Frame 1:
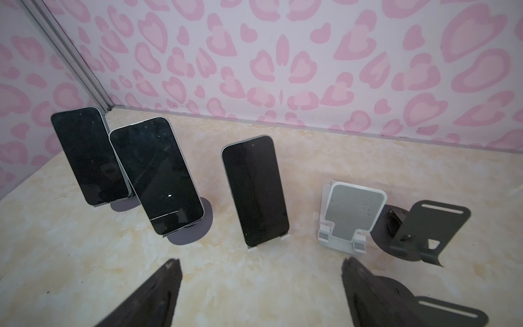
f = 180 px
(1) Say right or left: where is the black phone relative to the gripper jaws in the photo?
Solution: Left
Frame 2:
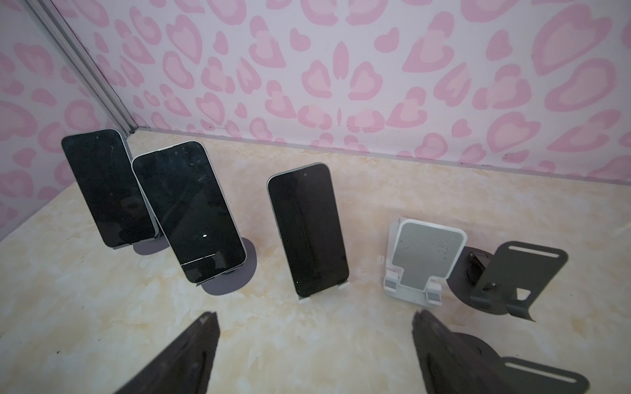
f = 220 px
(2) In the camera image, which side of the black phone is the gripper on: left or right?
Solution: Right
